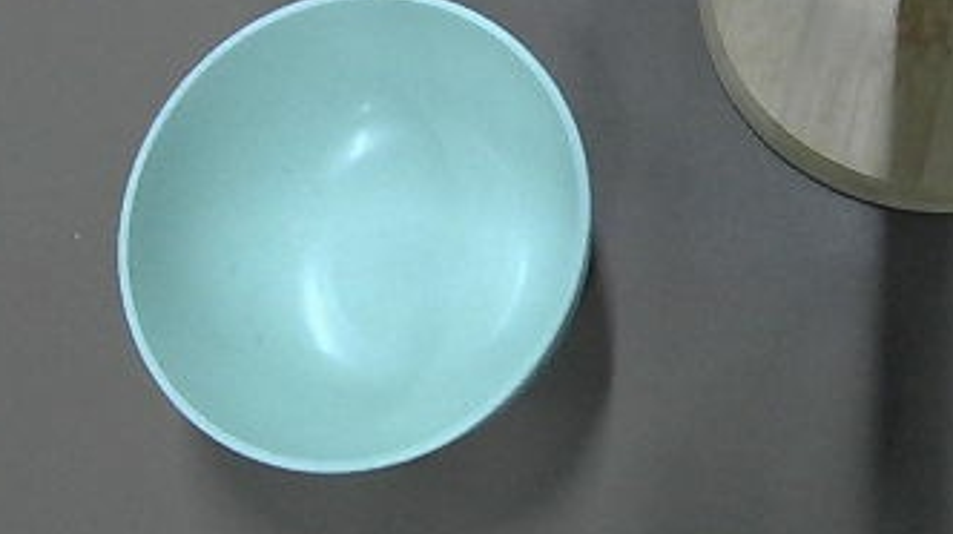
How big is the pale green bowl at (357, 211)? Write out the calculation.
Real size ≈ 13.4 cm
Edges: (134, 340), (573, 120)
Size in the image = sqrt((573 - 134)^2 + (340 - 120)^2) = 491 px
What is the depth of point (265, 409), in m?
0.371
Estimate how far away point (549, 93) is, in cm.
35.3
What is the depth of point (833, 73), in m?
0.388
